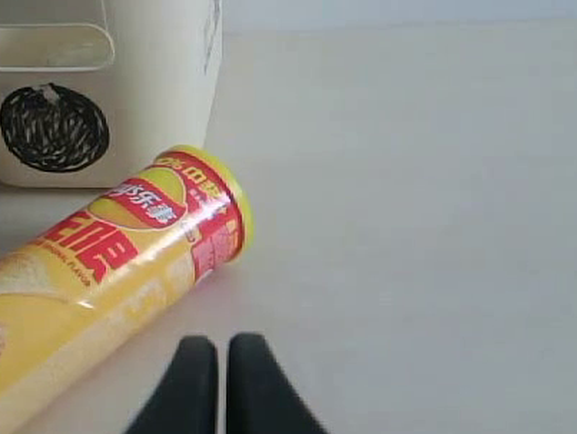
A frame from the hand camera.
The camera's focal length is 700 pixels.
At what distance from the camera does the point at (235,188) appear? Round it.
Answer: About 0.36 m.
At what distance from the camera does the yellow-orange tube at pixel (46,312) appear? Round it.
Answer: About 0.29 m.
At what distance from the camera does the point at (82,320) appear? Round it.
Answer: About 0.30 m.
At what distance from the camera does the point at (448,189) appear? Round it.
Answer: About 0.45 m.
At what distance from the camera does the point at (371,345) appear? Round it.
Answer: About 0.35 m.
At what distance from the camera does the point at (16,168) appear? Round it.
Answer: About 0.44 m.
